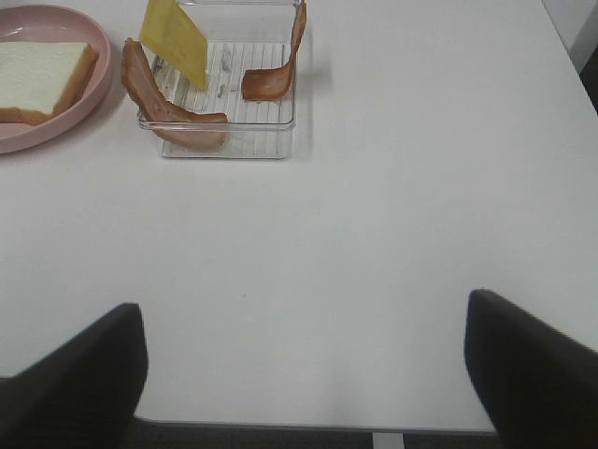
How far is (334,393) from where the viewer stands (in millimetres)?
314

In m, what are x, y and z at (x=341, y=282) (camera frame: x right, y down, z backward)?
(0.033, 0.058, -0.359)

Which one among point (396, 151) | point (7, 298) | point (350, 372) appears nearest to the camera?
point (350, 372)

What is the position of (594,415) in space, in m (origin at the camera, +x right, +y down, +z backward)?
(0.046, 0.032, -0.073)

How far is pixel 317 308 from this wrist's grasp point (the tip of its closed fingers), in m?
0.232

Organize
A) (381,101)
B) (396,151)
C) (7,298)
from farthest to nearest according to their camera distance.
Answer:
(381,101) → (396,151) → (7,298)

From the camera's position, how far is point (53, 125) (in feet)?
1.385

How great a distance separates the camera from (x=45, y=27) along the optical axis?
521 millimetres

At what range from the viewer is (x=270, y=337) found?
0.335 metres

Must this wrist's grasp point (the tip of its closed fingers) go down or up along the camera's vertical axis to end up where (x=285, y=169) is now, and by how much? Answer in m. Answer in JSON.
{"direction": "up", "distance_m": 0.064}

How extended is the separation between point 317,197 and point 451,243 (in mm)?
117

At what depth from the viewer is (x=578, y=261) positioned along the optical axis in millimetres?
371

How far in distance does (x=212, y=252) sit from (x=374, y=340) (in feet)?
0.466

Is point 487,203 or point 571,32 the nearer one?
point 487,203

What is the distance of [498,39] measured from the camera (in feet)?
1.733

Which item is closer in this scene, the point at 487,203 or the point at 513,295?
the point at 513,295

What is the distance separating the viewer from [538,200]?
40.4cm

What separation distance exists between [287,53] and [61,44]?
23.3 cm

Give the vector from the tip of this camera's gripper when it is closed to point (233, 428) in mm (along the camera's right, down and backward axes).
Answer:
(-42, 112, -182)

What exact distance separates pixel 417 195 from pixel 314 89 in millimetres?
160

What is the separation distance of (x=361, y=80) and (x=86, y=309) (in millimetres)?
335

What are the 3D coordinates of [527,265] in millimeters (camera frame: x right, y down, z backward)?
(179, 46, -369)

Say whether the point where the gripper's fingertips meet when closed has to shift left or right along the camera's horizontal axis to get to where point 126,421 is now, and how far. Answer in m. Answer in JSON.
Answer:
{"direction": "left", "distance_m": 0.039}

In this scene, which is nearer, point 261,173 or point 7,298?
point 7,298

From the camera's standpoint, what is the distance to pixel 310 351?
1.080 ft

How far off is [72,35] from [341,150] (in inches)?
12.81

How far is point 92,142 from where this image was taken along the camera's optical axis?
1.442 feet
